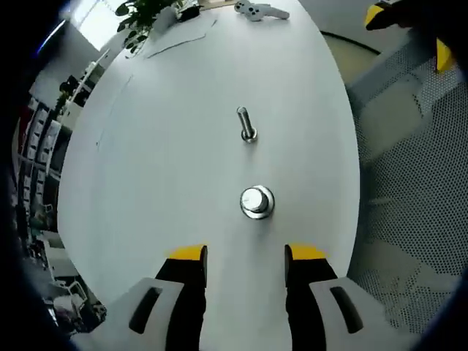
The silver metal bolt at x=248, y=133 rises 6 centimetres from the work surface.
